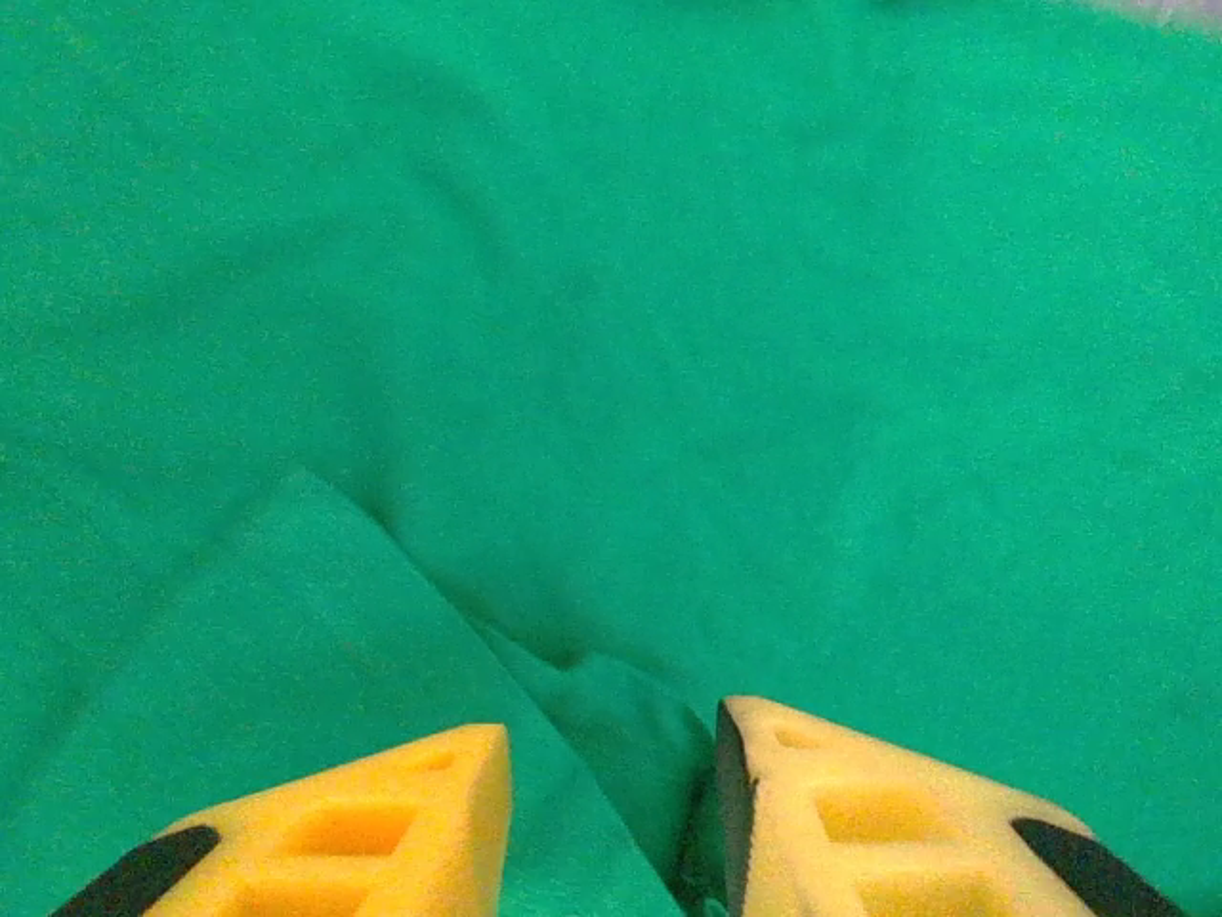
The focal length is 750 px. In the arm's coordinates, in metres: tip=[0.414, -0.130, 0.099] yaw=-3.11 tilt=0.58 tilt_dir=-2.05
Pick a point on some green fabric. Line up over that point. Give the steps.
Green fabric: pixel (566, 371)
Going straight down, the gripper lands at: (507, 628)
Gap right in the image ≈ 0.014 m
Gap up in the image ≈ 0.059 m
Image right, in the arm's axes = (cos(yaw), sin(yaw)) = (cos(-3.11), sin(-3.11)) = (-1.000, -0.032)
Image up, in the arm's axes = (-sin(yaw), cos(yaw)) = (0.032, -1.000)
Move = gap right × image right + gap up × image up = 0.014 × (-1.000, -0.032) + 0.059 × (0.032, -1.000) = (-0.012, -0.059) m
Target = tip + move = (0.414, -0.130) + (-0.012, -0.059) = (0.402, -0.189) m
Length of the move = √((-0.012)² + (-0.059)²) = 0.060 m
Lined up to begin with (within 0.02 m)? 0.060 ≥ 0.02, so no
